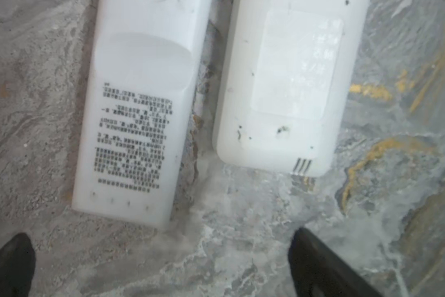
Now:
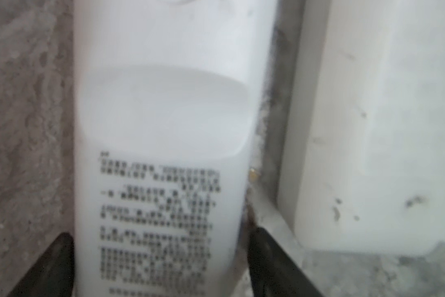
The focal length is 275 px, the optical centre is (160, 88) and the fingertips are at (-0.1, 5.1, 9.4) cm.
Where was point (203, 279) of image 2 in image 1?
[158, 175]
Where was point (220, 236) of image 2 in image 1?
[170, 145]
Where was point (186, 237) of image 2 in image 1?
[150, 143]
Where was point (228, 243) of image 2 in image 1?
[175, 151]
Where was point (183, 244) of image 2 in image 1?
[147, 148]
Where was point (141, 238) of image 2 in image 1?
[122, 142]
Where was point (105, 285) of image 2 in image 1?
[96, 176]
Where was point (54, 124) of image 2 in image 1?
[74, 75]
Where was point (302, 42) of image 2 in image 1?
[228, 36]
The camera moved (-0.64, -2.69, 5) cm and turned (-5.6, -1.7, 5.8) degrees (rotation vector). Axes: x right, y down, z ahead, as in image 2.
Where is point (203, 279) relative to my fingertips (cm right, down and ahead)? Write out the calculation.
Same point in image 1: (158, 175)
Lens distortion: small
With the camera's turn undone = (158, 175) rotated by (5.6, 1.7, -5.8) degrees = (173, 146)
Shift in y = 146 - 279 = -133 px
Pixels from centre = 146 - 88 = 58 px
Depth = (focal length × move down - pixels from centre × move ahead) / shift = (275 × (-2.69) - 58 × 5) / (-133) = (-739.75 - 290) / (-133) = -1029.75 / (-133) = 7.7 cm
Right of the camera ≈ 1.2 cm
Down from the camera ≈ 5.0 cm
Offset = (right, down, depth) - fingertips = (1.2, 5.0, 7.7) - (-0.1, 5.1, 9.4) = (1.3, -0.1, -1.7) cm
Between the fingers? yes
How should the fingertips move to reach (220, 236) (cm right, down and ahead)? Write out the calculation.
Same point in image 1: (170, 145)
Lens distortion: small
With the camera's turn undone = (170, 145) rotated by (5.6, 1.7, -5.8) degrees = (182, 116)
Shift in y = 116 - 236 = -120 px
Pixels from centre = 116 - 88 = 28 px
Depth = (focal length × move down - pixels from centre × move ahead) / shift = (275 × (-2.69) - 28 × 5) / (-120) = (-739.75 - 140) / (-120) = -879.75 / (-120) = 7.3 cm
Right of the camera ≈ 1.6 cm
Down from the camera ≈ 3.7 cm
Offset = (right, down, depth) - fingertips = (1.6, 3.7, 7.3) - (-0.1, 5.1, 9.4) = (1.7, -1.4, -2.1) cm
Between the fingers? no
